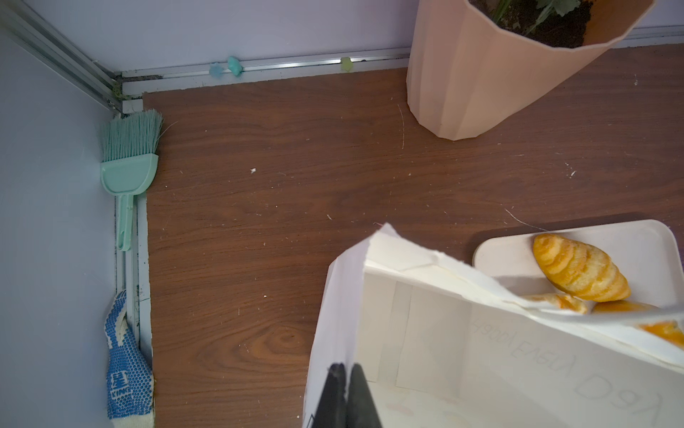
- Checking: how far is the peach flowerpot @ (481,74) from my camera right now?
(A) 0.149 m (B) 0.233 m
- B
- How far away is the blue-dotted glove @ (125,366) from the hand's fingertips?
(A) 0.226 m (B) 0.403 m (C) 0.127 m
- B
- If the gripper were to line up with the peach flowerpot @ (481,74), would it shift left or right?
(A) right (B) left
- A
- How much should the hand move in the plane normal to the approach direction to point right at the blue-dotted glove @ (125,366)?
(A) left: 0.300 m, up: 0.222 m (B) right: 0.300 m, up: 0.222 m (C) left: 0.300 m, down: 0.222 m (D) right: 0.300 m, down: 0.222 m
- C
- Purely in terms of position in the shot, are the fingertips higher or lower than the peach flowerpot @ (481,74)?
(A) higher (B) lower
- B
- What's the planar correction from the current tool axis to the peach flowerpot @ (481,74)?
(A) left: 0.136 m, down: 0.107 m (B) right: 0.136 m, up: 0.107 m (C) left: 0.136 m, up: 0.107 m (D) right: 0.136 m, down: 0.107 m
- B
